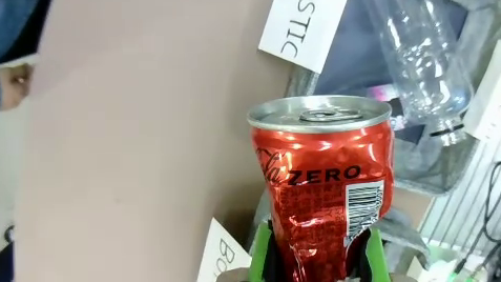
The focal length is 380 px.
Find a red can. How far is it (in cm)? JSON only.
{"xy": [324, 147], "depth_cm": 11.9}
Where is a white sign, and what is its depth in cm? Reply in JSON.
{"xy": [223, 253], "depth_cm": 43.8}
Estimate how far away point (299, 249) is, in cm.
12.8
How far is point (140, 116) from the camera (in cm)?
43.7
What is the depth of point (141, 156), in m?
0.448
